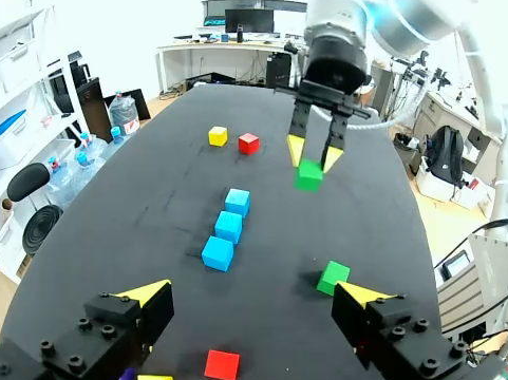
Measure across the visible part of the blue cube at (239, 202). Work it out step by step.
Actual size ≈ 3.7 cm
Endpoints: (225, 199), (250, 205)
Apparent size = √((250 - 225)² + (205 - 199)²) = 26 px
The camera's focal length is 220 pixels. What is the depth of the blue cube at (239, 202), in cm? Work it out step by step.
Distance from the camera = focal length × actual size / apparent size = 220 × 3.7 / 26 = 31.3 cm
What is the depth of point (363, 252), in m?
0.297
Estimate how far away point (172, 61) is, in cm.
255.1
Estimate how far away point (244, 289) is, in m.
0.260
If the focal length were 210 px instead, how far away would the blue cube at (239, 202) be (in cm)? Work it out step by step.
Distance from the camera = focal length × actual size / apparent size = 210 × 3.7 / 26 = 29.9 cm
